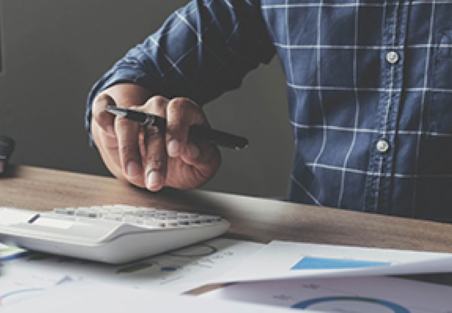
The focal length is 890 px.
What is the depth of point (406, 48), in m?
0.879
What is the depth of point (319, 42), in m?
0.939
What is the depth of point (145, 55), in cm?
99.9
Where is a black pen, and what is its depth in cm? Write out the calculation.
Pixel: (192, 131)
Edges: (107, 108), (247, 144)
Apparent size = √((247 - 107)² + (144 - 108)²) = 145 px
True size ≈ 12.5 cm
Distance from the camera = focal length · true size / apparent size = 890 · 12.5 / 145 = 76.7 cm
